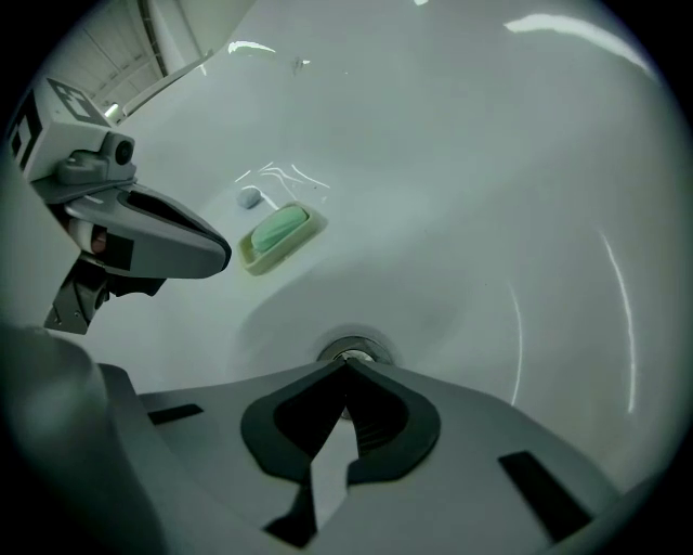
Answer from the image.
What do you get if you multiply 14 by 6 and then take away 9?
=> Seventy-five
What is the direct line distance between the spot at (205, 207) and the round metal drain stopper at (354, 352)? Round it.
=> about 0.64m
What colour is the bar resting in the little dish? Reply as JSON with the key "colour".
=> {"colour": "green"}
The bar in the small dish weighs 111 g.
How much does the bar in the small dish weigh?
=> The bar in the small dish weighs 111 g.
which of the round metal drain stopper at (354, 352) and the pale dish at (280, 234) does the camera see from farther away
=> the pale dish
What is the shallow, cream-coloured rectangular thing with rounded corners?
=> A soap dish
Which sits closer to the camera, the spot at (205, 207) or the spot at (312, 292), in this frame?
=> the spot at (312, 292)
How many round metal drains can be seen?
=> Just one
How far back from the lens is the spot at (229, 300)? Round it.
=> about 0.20m
